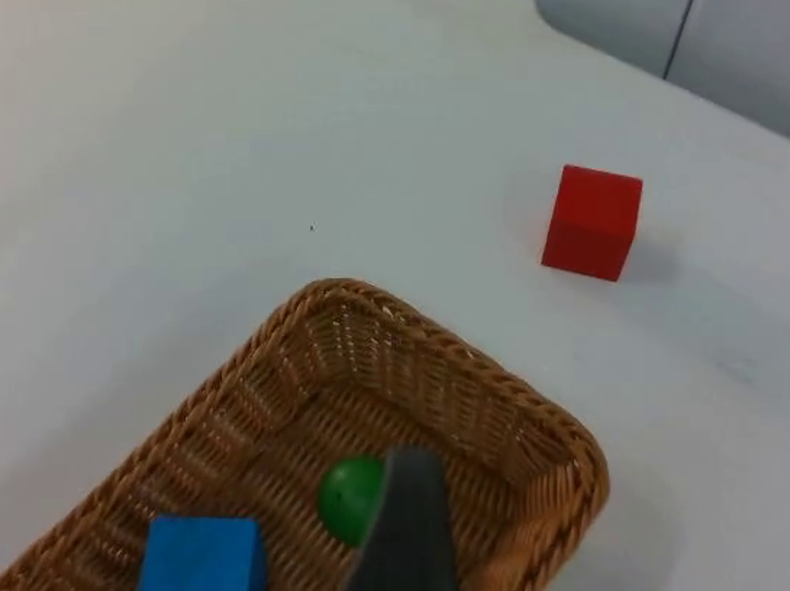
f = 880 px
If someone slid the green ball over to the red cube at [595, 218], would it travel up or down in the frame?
Up
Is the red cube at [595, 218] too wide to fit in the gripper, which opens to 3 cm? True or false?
True
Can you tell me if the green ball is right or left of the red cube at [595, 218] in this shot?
Left
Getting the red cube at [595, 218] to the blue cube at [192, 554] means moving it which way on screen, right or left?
Left
